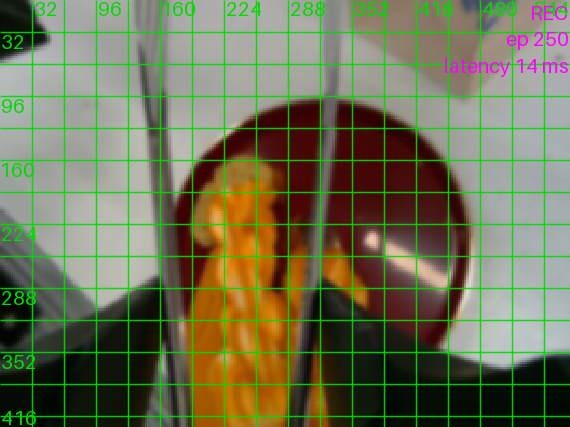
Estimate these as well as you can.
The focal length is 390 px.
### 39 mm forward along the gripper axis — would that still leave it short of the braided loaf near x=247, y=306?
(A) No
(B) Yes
B

